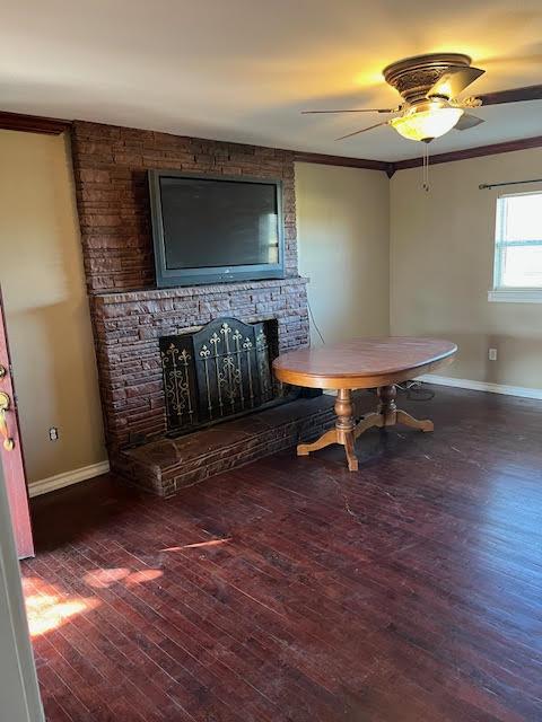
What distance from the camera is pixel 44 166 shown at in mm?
3408

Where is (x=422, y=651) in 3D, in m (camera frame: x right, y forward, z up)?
(0.58, 2.04, -1.10)

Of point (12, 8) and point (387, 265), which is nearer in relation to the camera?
point (12, 8)

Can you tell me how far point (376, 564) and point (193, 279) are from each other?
2.45 m

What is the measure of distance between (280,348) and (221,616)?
9.43ft

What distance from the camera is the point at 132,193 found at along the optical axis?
3781 millimetres

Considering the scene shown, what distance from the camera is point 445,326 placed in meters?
5.85

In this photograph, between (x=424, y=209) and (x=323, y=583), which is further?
(x=424, y=209)

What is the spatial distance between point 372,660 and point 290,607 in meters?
0.43

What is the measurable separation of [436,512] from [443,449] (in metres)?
1.03

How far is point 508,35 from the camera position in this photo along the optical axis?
2258 mm

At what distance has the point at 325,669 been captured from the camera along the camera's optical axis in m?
1.97

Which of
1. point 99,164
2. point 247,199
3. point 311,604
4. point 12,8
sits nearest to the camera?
point 12,8

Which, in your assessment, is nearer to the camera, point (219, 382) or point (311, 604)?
point (311, 604)

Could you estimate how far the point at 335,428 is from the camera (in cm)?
387

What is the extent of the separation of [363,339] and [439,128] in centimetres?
228

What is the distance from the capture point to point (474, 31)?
2193 mm

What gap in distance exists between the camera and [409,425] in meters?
4.46

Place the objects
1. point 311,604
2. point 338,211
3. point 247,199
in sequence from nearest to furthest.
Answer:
point 311,604 → point 247,199 → point 338,211

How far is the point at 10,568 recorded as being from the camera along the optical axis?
1.59ft

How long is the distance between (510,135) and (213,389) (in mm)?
3377

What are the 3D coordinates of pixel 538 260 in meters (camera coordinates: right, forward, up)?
(2.53, 5.09, 0.96)

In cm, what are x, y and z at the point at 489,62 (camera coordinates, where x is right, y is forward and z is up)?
(106, 262, 145)
